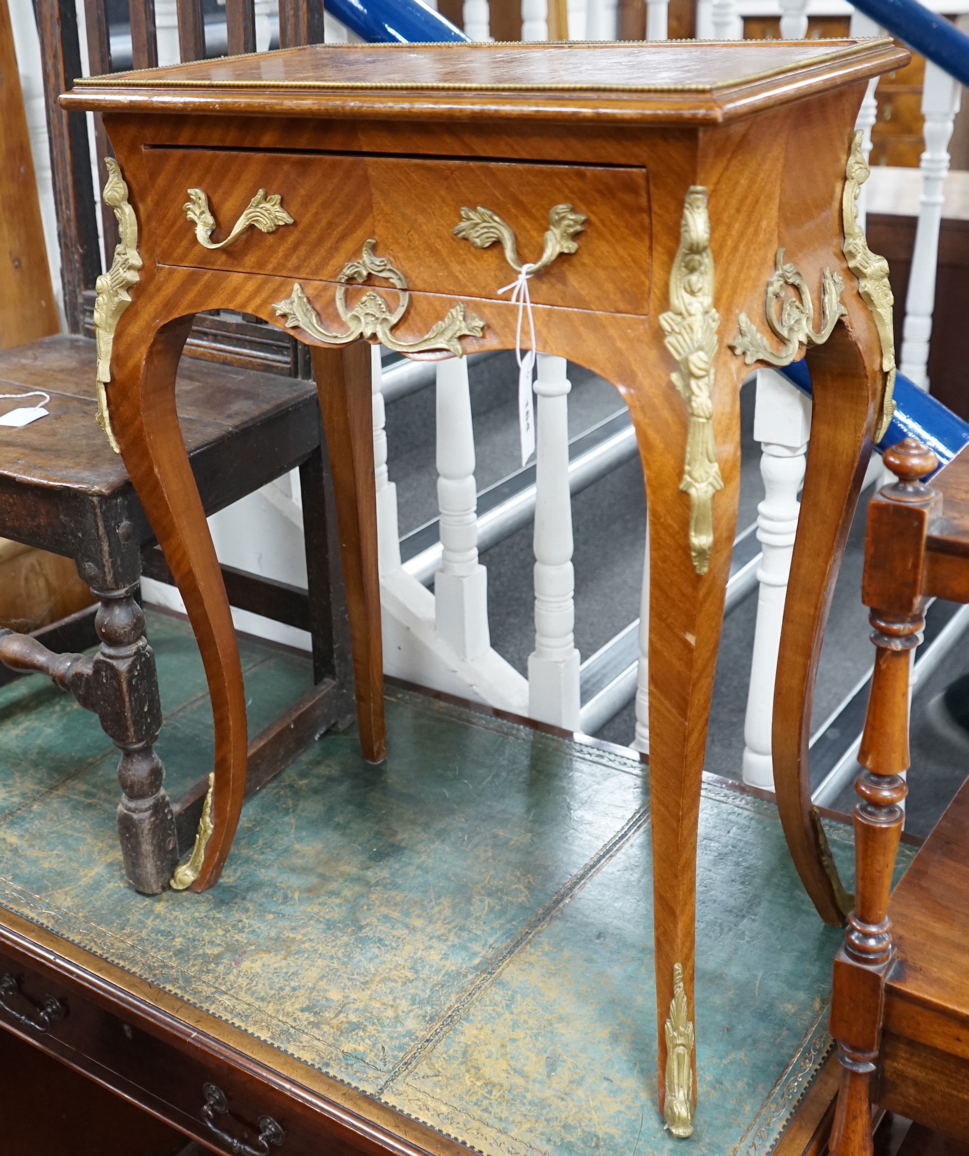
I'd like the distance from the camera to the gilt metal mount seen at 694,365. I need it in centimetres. Somewhere near 133.5 centimetres.
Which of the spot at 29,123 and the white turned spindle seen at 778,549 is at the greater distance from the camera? The more distant is the spot at 29,123.
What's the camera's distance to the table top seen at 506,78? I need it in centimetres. About 142.9 centimetres.
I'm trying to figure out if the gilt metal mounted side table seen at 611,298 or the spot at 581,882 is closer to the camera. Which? The gilt metal mounted side table seen at 611,298 is closer to the camera.
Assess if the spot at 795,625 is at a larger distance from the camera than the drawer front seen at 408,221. yes
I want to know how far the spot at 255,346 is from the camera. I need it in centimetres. I'd estimate 200.9 centimetres.
